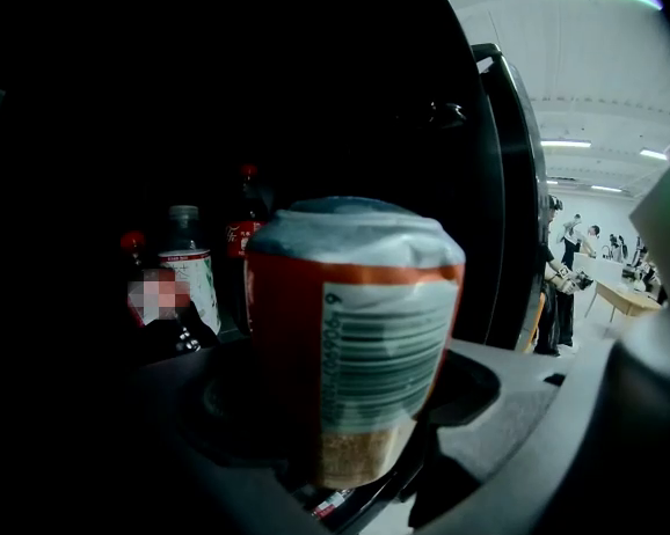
distance camera the point at (292, 325)
In inches, please.
about 2.9 inches
distance camera the point at (301, 298)
In inches, please.
about 2.7 inches
distance camera the point at (274, 265)
In inches, please.
about 2.8 inches
distance camera the point at (380, 319)
In inches, please.
about 2.6 inches
distance camera the point at (322, 317)
In inches, please.
about 2.7 inches
